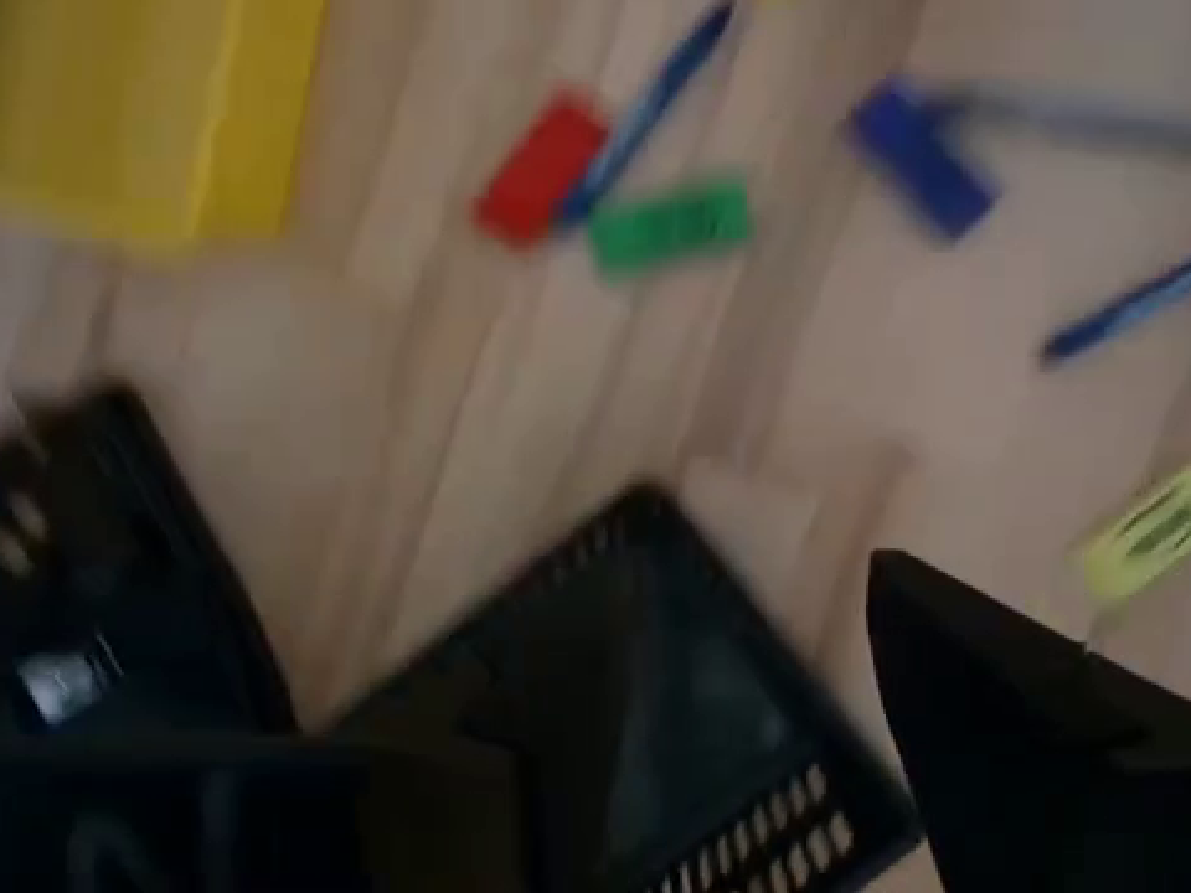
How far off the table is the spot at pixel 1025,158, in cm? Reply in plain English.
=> Its height is 0 cm.
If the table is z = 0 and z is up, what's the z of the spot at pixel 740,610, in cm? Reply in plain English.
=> Its height is 5 cm.
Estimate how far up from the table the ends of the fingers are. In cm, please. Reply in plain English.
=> The tips are 14 cm up.
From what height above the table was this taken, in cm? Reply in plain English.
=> It's 25 cm up.
